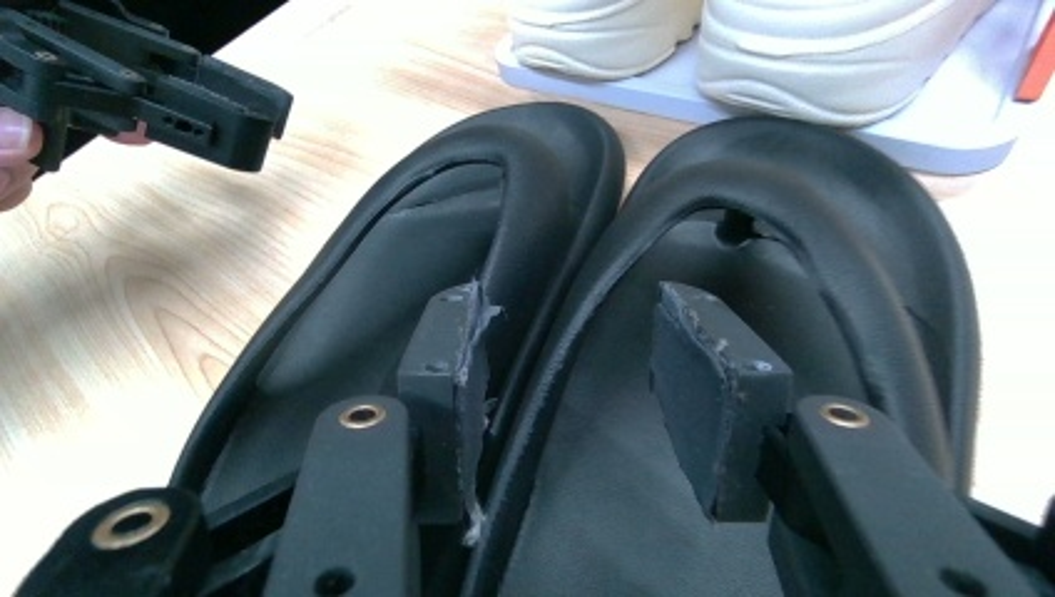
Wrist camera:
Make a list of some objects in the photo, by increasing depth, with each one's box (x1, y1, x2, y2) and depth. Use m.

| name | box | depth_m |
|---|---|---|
| white shoe | [697, 0, 993, 127] | 0.184 |
| light purple tray | [495, 0, 1055, 174] | 0.197 |

